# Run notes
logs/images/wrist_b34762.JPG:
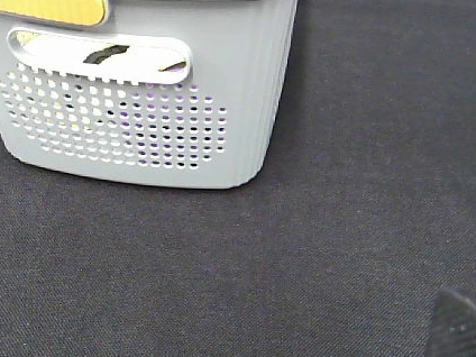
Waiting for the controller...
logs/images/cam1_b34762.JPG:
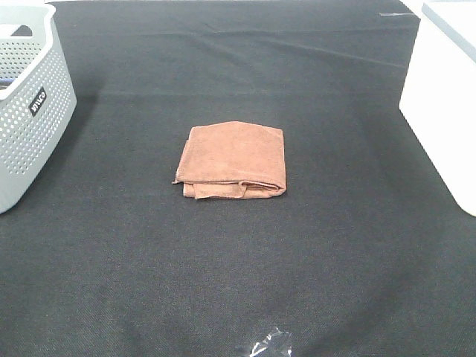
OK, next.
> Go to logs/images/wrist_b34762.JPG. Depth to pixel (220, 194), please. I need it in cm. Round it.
46 centimeters
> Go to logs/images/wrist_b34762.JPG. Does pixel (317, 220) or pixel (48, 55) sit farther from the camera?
pixel (317, 220)
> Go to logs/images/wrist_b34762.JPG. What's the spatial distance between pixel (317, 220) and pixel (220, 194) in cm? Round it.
8 centimeters
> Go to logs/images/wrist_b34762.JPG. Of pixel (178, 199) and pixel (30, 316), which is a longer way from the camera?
pixel (178, 199)
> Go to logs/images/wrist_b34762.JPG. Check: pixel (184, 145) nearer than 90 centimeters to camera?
yes
